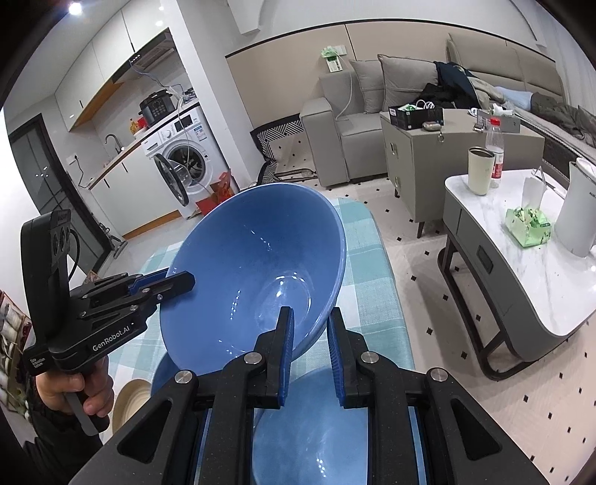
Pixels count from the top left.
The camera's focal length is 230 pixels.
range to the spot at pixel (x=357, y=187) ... 1381 mm.
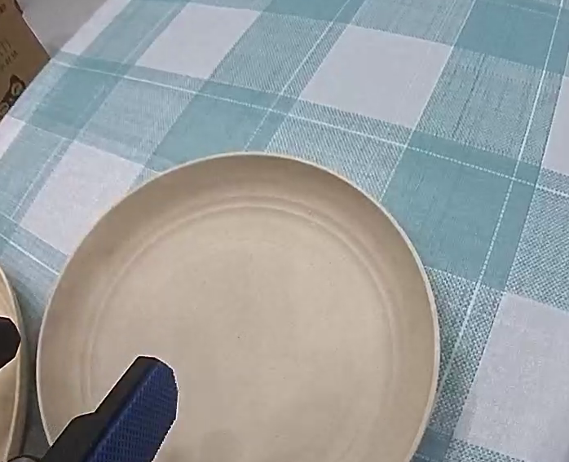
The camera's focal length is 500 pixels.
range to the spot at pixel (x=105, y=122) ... 342 mm.
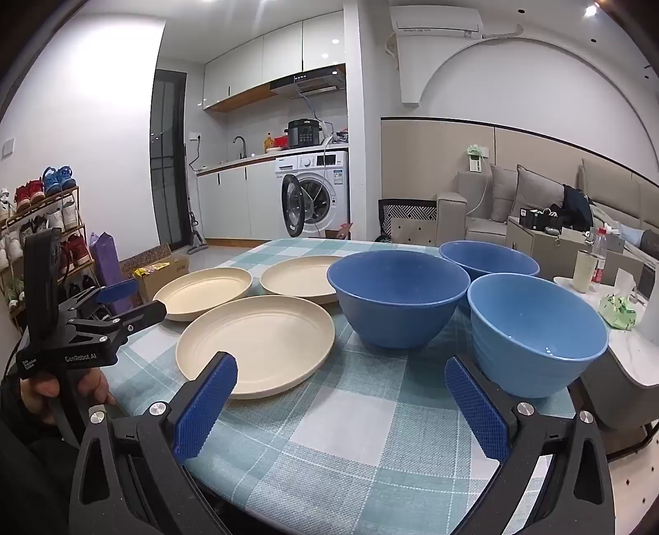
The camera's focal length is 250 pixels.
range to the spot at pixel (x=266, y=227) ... 2267 mm.
